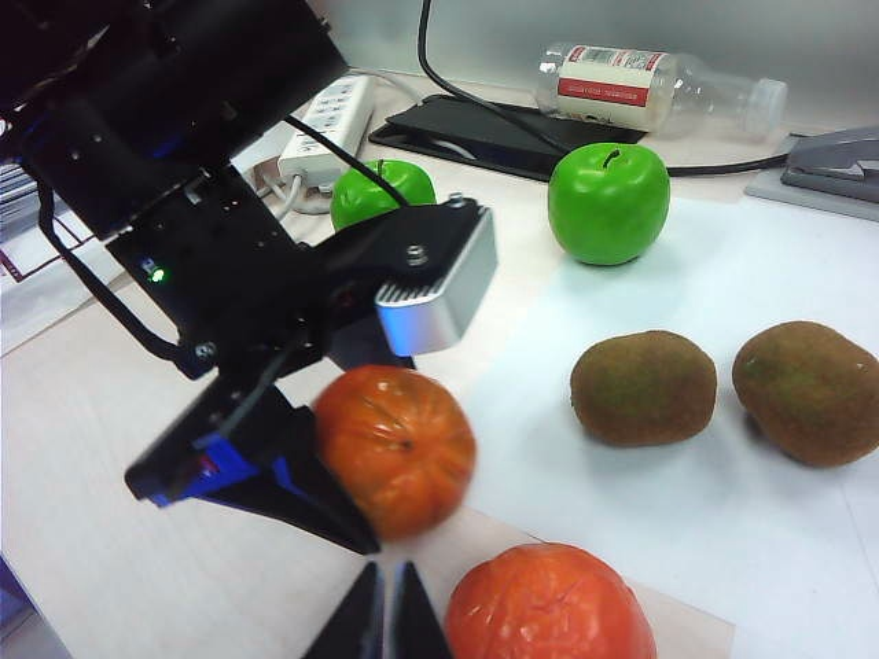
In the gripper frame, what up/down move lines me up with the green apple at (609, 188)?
Down by 48 mm.
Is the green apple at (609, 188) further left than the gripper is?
No.
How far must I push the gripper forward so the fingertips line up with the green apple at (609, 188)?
317 mm.
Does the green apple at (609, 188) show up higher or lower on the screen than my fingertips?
Higher.
